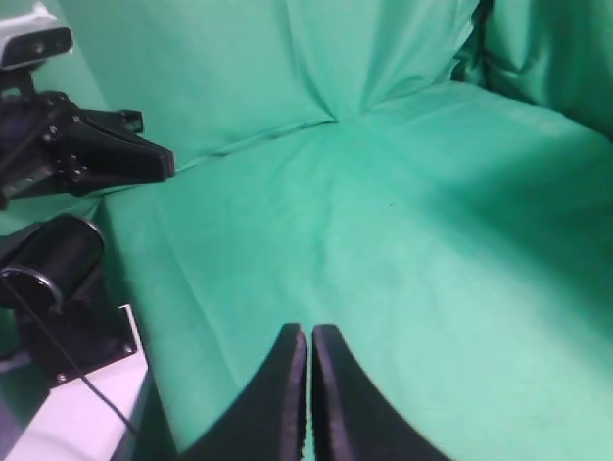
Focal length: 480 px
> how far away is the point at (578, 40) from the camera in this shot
30.2 in
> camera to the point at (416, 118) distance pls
36.2 in
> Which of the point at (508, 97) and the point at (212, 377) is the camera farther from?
The point at (508, 97)
